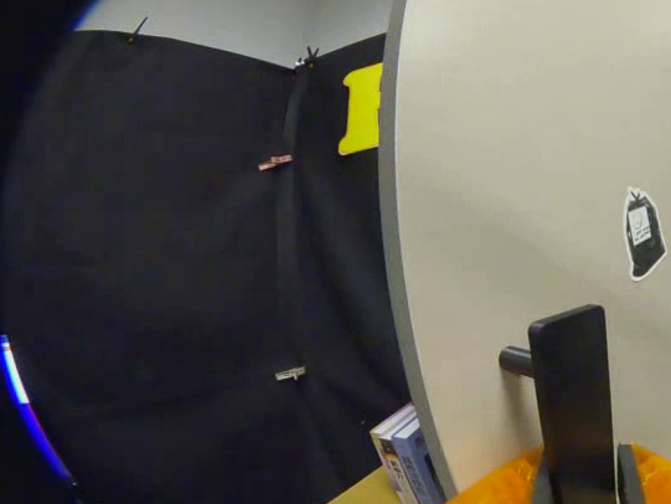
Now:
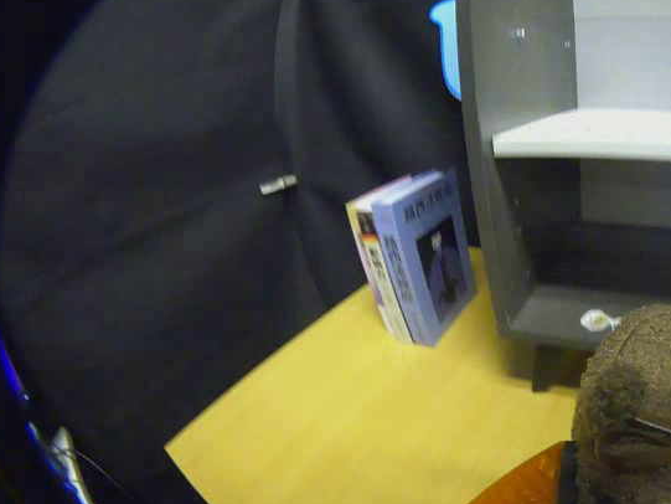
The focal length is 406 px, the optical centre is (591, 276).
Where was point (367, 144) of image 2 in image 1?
[366, 354]
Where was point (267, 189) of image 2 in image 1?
[281, 376]
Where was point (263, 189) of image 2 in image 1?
[277, 376]
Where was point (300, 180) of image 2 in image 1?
[309, 372]
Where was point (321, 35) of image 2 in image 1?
[318, 245]
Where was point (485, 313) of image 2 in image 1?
hidden
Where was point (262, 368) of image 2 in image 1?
out of view
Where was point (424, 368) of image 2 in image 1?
out of view
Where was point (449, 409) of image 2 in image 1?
out of view
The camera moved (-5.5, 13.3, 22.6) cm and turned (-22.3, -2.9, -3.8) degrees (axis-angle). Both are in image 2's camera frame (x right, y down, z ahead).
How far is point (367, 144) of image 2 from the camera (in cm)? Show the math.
Match in image 1: (366, 354)
Lens distortion: too large to triangulate
Estimated depth ≈ 71.2 cm
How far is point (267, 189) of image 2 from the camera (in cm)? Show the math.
Match in image 1: (281, 376)
Lens distortion: too large to triangulate
Estimated depth ≈ 69.7 cm
